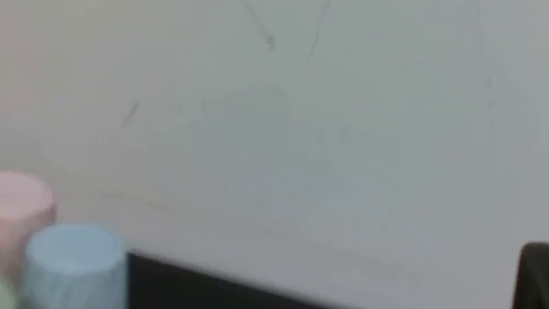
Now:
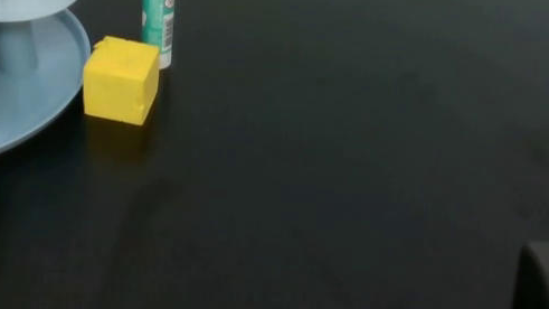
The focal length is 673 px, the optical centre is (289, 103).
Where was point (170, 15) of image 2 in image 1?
out of view
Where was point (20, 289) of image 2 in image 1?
out of view
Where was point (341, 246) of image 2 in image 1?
out of view
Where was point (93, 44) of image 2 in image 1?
out of view
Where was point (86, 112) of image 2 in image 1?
out of view
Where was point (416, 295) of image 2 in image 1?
out of view
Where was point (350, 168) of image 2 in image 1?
out of view
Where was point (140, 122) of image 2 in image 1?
out of view
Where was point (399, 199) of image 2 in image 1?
out of view
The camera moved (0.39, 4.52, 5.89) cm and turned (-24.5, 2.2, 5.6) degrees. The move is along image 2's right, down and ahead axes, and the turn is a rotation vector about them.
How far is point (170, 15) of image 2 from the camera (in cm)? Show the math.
Match in image 1: out of view, so can't triangulate
Depth by eye: about 38.8 cm
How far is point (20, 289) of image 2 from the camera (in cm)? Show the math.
Match in image 1: out of view, so can't triangulate
Depth by eye: about 28.6 cm
